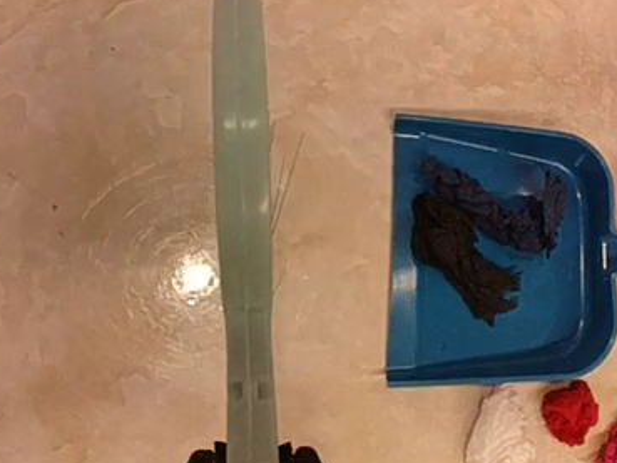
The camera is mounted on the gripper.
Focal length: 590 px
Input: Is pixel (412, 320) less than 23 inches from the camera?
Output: yes
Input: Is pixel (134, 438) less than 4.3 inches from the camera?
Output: no
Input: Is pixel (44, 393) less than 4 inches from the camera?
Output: no
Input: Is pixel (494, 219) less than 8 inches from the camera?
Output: no
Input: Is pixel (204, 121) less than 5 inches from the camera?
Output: no
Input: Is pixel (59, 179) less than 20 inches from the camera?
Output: yes
